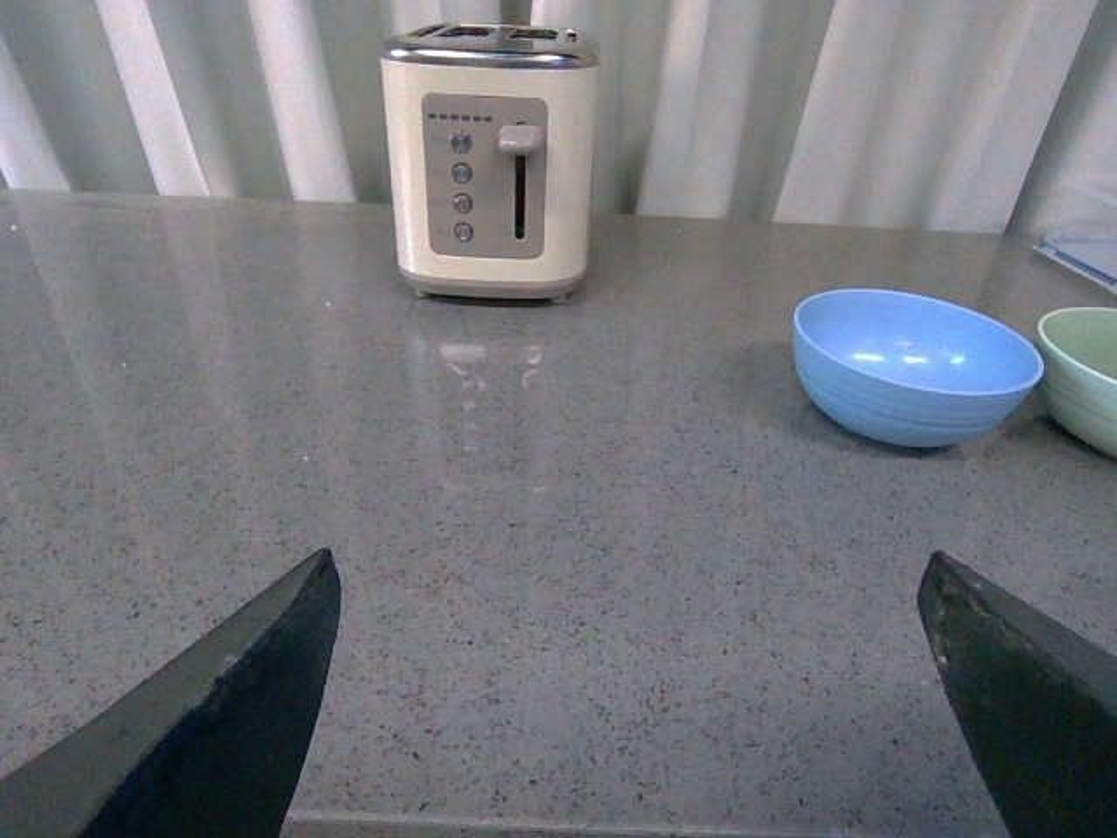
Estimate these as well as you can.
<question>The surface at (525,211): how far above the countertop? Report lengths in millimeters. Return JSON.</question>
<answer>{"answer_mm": 82}</answer>
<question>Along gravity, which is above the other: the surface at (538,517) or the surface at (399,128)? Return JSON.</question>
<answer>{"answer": "surface at (399,128)"}</answer>
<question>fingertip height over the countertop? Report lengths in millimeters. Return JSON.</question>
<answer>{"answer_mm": 142}</answer>
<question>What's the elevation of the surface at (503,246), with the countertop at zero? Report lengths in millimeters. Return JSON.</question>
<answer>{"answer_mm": 56}</answer>
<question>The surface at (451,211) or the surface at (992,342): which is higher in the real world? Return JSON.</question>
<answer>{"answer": "surface at (451,211)"}</answer>
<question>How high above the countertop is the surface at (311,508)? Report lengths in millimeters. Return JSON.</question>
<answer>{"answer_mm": 0}</answer>
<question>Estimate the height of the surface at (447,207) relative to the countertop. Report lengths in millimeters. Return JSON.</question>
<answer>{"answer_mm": 83}</answer>
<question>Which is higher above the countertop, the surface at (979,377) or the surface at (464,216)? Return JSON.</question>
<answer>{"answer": "surface at (464,216)"}</answer>
